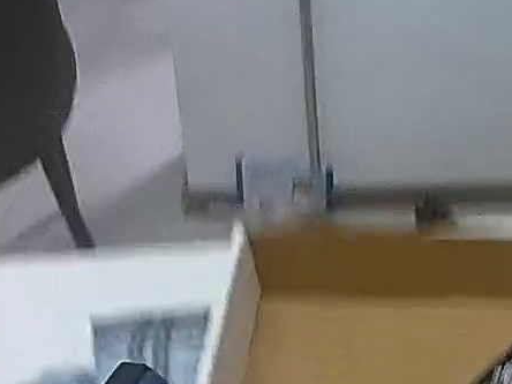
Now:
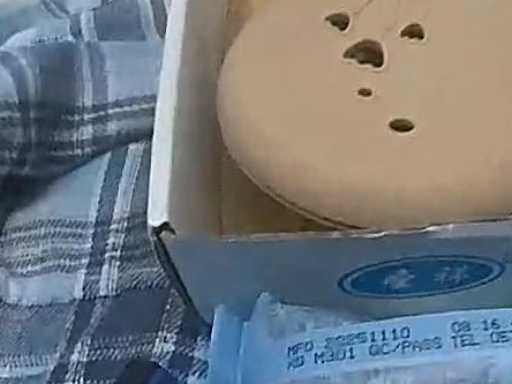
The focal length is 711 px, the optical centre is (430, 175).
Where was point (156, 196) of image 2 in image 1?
out of view
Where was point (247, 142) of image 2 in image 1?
out of view
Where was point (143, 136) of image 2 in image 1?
out of view
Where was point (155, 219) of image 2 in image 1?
out of view
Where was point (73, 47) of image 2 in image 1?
out of view
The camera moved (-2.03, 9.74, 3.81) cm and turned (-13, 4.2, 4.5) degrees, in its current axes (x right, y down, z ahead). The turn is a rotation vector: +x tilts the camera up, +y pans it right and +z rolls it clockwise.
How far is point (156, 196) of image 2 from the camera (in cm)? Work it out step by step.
Same point in image 1: out of view, so can't triangulate
Depth ≈ 12.1 cm
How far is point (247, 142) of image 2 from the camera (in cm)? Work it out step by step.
Same point in image 1: out of view, so can't triangulate
Depth ≈ 13.9 cm
